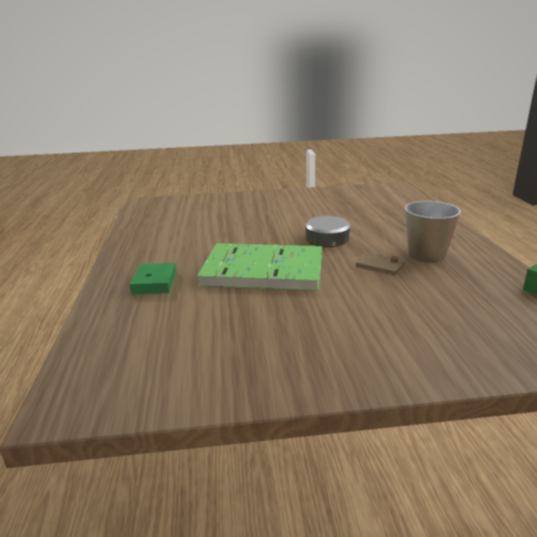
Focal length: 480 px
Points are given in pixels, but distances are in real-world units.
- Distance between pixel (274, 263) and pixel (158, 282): 19.2 centimetres
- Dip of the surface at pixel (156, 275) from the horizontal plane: 0 deg
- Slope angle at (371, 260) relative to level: 1 deg
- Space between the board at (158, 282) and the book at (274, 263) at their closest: 4.3 centimetres
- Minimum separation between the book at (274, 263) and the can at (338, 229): 3.4 centimetres
